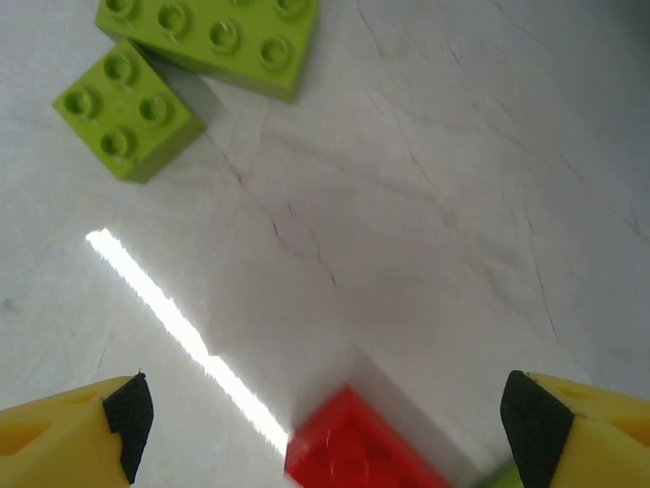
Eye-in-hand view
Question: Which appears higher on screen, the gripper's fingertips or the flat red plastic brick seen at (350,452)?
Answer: the gripper's fingertips

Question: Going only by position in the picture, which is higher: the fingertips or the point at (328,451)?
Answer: the fingertips

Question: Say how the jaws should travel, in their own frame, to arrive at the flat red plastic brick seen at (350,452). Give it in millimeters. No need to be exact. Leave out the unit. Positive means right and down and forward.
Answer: +9, +48, +20

